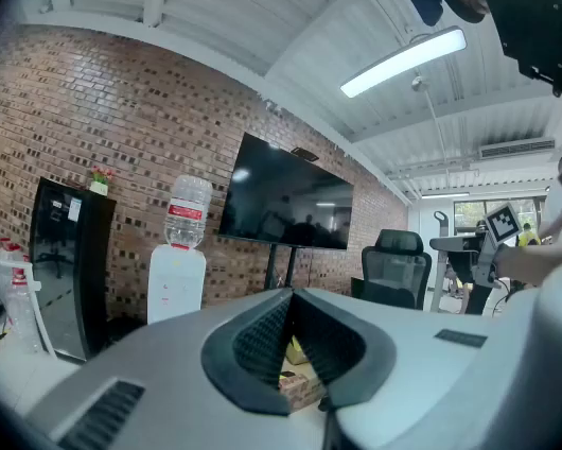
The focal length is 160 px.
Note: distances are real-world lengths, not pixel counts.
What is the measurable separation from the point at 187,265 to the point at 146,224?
552mm

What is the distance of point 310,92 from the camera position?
174.6 cm

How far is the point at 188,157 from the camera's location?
3.781 feet

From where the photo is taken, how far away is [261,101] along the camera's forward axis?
4.739ft

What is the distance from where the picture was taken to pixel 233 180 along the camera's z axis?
0.998m

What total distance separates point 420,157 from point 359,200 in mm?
1845

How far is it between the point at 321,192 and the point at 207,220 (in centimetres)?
103.2

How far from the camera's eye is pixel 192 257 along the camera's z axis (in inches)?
35.88

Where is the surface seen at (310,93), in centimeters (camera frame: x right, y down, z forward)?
(38.3, -182.0, 176.3)

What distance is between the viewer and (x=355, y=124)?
85.79 inches

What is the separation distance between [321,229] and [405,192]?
15.734 ft

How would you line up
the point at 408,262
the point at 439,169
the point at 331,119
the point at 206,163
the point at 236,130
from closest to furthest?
the point at 408,262 → the point at 206,163 → the point at 236,130 → the point at 331,119 → the point at 439,169

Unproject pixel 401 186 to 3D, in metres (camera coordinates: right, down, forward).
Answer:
(3.593, -1.077, 3.928)

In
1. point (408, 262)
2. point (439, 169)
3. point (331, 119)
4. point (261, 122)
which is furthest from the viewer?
point (439, 169)

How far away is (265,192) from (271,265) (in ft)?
2.029

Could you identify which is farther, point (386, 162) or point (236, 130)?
point (386, 162)

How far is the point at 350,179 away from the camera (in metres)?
2.376

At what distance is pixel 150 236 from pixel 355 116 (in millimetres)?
2954

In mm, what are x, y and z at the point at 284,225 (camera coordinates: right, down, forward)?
(28, 4, 1226)

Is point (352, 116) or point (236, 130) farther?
point (352, 116)

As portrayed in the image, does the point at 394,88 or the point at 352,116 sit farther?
the point at 352,116

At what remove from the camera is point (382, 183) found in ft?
10.165

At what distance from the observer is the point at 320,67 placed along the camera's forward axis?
1306 mm
